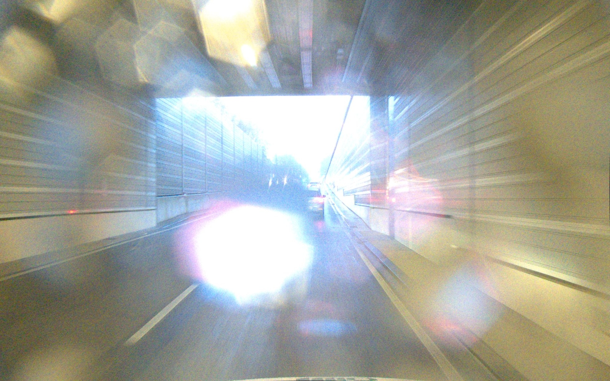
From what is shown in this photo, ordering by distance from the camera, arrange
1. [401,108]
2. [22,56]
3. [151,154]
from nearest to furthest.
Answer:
[22,56]
[401,108]
[151,154]

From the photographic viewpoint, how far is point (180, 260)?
1061cm

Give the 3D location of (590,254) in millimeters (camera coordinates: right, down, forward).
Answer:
(2614, 598, 4786)

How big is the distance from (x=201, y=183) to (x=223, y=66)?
43.0 ft

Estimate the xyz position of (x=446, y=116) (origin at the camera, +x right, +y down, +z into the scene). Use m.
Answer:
(2.60, -1.29, 9.79)

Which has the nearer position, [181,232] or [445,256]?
[445,256]

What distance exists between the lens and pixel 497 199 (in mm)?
7091

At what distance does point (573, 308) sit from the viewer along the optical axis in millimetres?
5104

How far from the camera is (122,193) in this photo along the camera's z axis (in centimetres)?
1579

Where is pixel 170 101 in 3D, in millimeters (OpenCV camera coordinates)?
(-6057, -3573, 22243)

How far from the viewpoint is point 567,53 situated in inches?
206

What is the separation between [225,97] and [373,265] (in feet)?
35.7

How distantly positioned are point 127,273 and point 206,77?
9.11m

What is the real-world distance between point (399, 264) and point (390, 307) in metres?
3.95

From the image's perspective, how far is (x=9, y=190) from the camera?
32.8ft

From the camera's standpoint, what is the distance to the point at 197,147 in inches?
1068

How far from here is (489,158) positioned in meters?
7.44

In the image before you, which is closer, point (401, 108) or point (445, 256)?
point (445, 256)

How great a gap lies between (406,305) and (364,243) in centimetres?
820

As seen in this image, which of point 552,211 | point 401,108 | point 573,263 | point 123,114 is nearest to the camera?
point 573,263

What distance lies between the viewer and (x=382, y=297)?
294 inches

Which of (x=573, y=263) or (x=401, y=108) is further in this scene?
(x=401, y=108)

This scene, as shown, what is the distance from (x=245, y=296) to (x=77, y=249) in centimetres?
666
